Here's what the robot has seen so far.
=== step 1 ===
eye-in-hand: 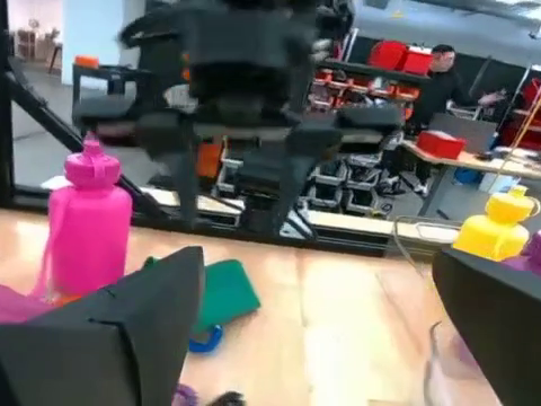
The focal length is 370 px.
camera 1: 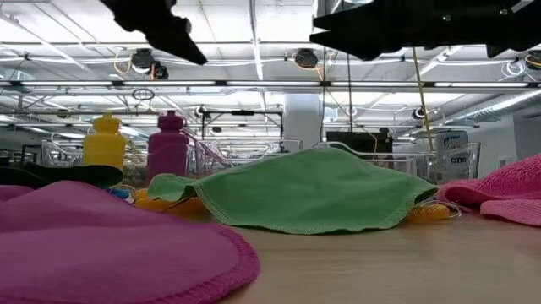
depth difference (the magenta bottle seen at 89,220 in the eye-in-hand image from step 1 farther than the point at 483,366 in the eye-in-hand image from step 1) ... 12.2 inches.
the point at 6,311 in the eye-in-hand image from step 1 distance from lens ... 14.8 inches.
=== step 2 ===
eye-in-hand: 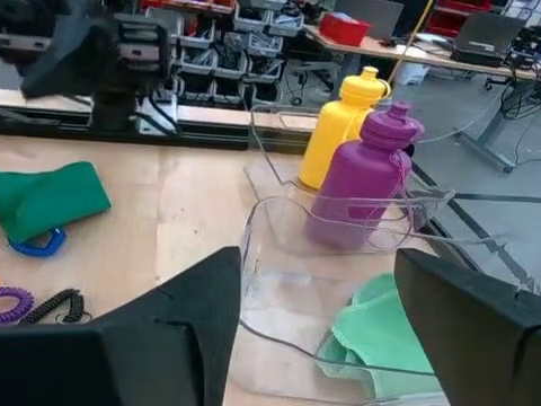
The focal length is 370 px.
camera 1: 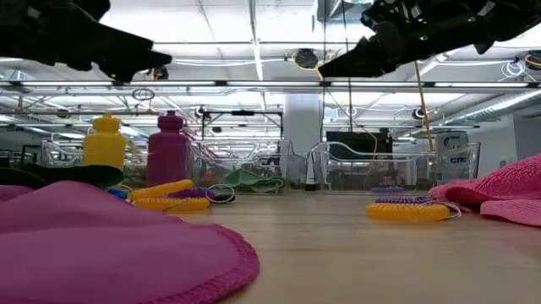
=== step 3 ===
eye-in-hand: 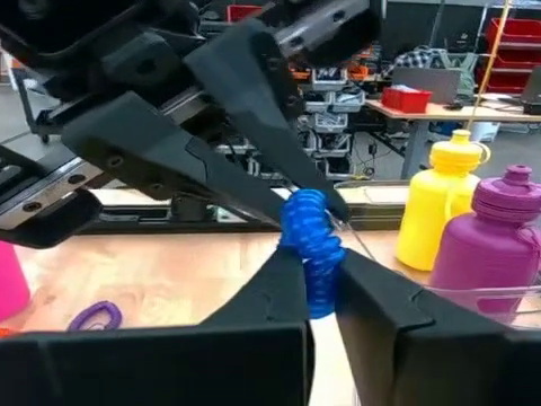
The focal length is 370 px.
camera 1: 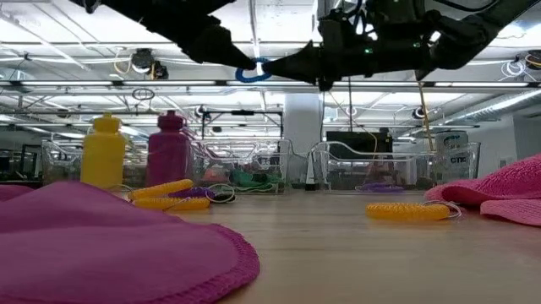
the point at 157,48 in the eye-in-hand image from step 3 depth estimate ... 5.1 inches.
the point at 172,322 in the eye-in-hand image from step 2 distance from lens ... 2.4 inches.
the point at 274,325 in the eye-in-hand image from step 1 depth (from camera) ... 16.7 inches.
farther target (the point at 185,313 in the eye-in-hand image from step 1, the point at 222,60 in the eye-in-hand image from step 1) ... The point at 222,60 in the eye-in-hand image from step 1.
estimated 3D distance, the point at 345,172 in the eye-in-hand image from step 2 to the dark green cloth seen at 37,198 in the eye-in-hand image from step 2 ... 11.8 inches.
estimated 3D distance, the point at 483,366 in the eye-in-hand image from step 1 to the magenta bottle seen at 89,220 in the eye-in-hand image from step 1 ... 15.4 inches.
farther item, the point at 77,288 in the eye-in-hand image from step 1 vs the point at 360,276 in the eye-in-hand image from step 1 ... The point at 360,276 in the eye-in-hand image from step 1.
